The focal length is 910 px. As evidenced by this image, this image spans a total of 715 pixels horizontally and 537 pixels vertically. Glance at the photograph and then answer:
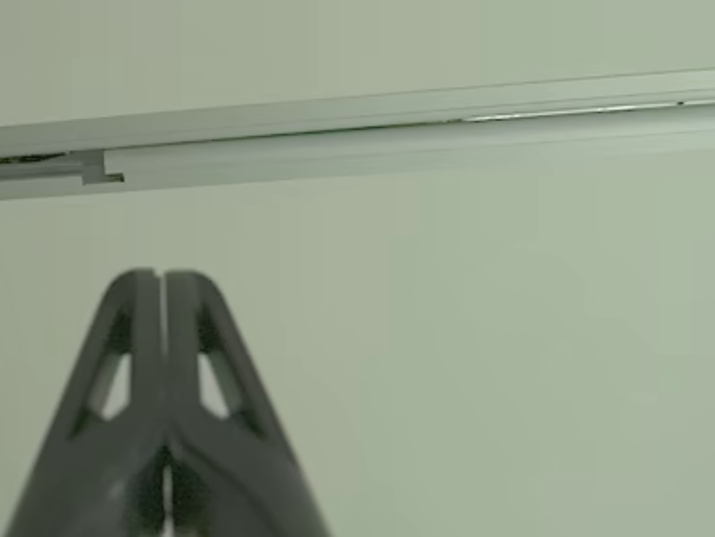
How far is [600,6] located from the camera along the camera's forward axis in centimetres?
75.7

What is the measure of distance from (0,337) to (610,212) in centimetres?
56.6

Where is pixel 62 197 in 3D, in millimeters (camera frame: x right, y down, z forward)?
(-247, -58, 734)

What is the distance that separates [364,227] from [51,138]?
0.942 feet

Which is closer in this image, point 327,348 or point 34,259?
point 34,259

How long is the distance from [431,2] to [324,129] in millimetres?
130

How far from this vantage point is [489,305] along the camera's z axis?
905 millimetres

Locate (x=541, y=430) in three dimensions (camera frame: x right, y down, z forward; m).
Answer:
(0.188, 0.171, 1.012)

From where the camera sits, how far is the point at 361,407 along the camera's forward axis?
94.0cm

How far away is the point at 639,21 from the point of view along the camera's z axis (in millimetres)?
774

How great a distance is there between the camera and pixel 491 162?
79.8cm

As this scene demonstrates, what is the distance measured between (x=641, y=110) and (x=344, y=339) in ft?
1.075

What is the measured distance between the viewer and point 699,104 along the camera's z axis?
796 mm

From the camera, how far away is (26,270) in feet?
2.496

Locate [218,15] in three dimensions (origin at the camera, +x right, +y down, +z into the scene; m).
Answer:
(-0.106, -0.192, 0.680)

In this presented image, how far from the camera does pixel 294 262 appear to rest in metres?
0.825

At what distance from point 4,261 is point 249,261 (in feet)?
0.713

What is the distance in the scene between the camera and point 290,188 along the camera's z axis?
2.568ft

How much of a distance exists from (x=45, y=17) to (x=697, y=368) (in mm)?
734
